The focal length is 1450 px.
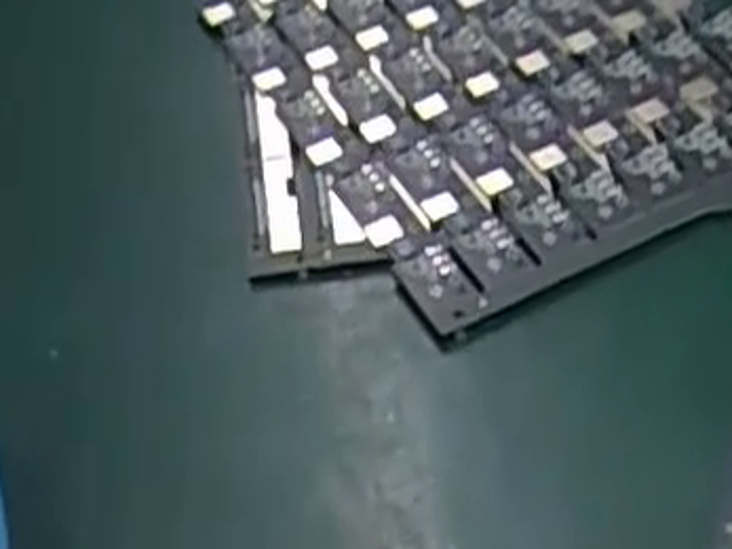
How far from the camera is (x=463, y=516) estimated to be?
234 mm

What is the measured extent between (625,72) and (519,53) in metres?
0.022

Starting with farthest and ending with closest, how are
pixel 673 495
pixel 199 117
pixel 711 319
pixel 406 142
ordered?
pixel 199 117 → pixel 406 142 → pixel 711 319 → pixel 673 495

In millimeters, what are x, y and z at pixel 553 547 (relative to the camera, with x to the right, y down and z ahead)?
(30, 43, 226)

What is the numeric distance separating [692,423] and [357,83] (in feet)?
0.333

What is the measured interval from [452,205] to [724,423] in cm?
6.8

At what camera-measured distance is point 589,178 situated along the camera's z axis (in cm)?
27.3

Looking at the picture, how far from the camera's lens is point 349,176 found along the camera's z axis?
0.917ft

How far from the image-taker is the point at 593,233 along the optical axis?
10.43 inches

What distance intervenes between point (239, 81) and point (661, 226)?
0.096 m

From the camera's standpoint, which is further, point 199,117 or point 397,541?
point 199,117

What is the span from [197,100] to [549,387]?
0.390ft

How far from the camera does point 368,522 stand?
9.28 inches

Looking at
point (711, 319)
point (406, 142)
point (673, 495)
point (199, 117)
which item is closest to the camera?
point (673, 495)

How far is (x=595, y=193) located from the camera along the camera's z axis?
271 millimetres

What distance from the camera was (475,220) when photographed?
0.271 m

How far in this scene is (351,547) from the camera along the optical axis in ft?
0.758

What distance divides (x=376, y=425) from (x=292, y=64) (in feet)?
0.295

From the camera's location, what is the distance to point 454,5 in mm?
308

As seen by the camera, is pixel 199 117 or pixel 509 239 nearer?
pixel 509 239

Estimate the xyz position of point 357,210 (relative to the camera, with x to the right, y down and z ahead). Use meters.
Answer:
(-0.002, -0.012, 0.275)

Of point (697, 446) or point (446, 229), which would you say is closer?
point (697, 446)

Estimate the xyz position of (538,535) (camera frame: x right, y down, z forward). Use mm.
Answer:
(28, 42, 229)
